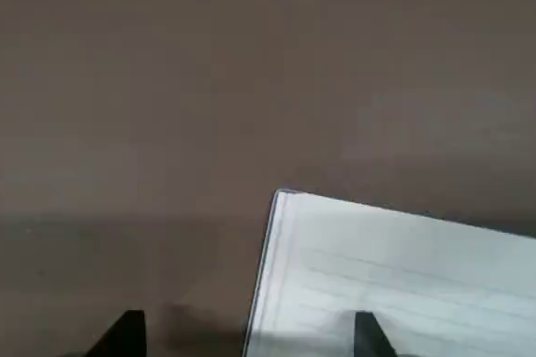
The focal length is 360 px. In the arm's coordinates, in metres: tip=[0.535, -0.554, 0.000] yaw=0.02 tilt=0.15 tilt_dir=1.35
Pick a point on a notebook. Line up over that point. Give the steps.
Notebook: at (466, 297)
Spot straight below the gripper: (252, 315)
Gap right in the image: about 0.093 m
Gap up in the image: about 0.008 m
Image right, in the arm's axes = (cos(yaw), sin(yaw)) = (cos(0.02), sin(0.02)) = (1.000, 0.020)
Image up, in the arm's axes = (-sin(yaw), cos(yaw)) = (-0.020, 1.000)
Move = gap right * image right + gap up * image up = 0.093 * (1.000, 0.020) + 0.008 * (-0.020, 1.000) = (0.093, 0.010) m
New position = tip + move = (0.535, -0.554) + (0.093, 0.010) = (0.628, -0.544) m
Length of the move = sqrt(0.093^2 + 0.010^2) = 0.094 m
Lined up to begin with (within 0.02 m)? 0.094 >= 0.02, so no
